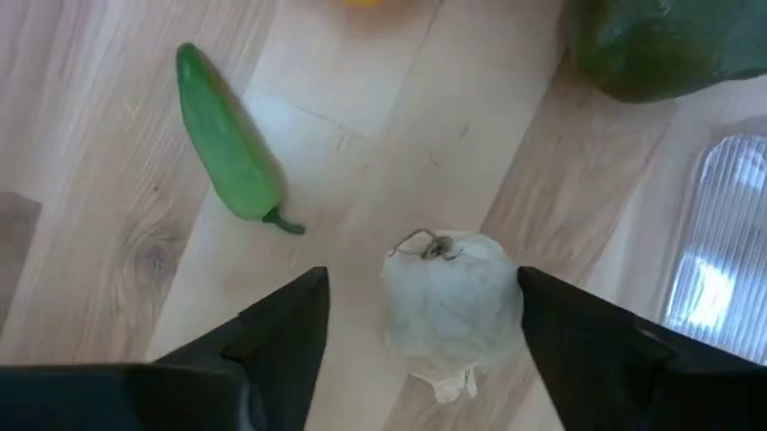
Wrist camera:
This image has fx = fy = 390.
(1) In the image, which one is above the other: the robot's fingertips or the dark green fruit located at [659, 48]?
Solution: the dark green fruit located at [659, 48]
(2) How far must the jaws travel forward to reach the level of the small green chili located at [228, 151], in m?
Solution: 0.015 m
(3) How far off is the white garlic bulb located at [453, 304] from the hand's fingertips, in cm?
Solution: 1.2 cm
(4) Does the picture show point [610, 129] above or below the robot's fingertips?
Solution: above
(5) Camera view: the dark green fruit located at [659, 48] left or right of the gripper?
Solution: right
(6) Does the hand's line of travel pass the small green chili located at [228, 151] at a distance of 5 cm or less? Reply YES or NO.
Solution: NO
